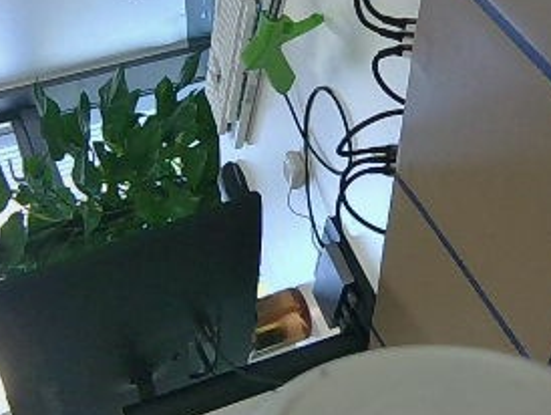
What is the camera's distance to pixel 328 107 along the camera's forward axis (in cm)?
114.7

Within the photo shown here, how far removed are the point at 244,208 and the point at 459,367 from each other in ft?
2.998

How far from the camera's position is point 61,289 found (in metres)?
1.018

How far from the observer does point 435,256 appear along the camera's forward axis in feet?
2.696

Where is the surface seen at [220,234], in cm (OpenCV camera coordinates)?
(-6.1, 3.0, 106.4)

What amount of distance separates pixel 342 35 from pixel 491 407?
941 millimetres

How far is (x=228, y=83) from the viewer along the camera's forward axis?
55.77 inches

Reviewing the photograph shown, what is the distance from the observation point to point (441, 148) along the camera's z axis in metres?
0.750

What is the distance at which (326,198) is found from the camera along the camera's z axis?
4.076 ft

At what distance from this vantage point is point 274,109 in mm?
1363

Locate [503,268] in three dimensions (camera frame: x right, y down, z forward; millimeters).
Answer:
(175, 47, 713)

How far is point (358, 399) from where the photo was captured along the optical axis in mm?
133

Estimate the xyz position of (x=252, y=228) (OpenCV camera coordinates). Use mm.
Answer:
(-26, 24, 1084)

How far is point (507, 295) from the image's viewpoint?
0.719m
